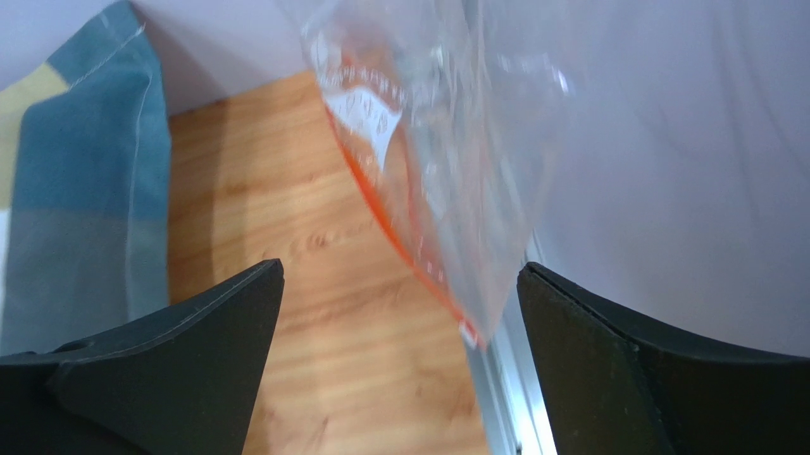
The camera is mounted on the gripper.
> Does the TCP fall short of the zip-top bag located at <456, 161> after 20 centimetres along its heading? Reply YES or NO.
NO.
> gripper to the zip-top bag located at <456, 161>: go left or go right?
Right.
